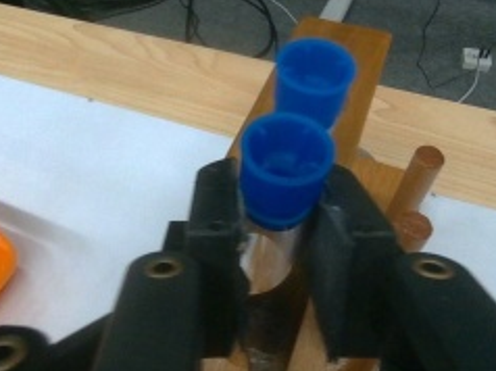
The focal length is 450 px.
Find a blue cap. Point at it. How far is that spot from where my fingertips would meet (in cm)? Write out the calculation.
Where the fingertips would meet: pixel (262, 200), depth ≈ 11.2 cm
Blue cap: pixel (286, 163), depth ≈ 8.1 cm
Forward = object depth − fingertip depth = 8.1 − 11.2 = -3.1 cm
Right of the fingertips ≈ 0.2 cm
Down from the fingertips ≈ -0.8 cm
Distance = √(forward² + right² + down²) = √((-3.1)² + 0.2² + (-0.8)²) = 3.2 cm
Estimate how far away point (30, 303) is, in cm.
19.5
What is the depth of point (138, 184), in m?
0.234
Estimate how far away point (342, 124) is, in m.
0.139
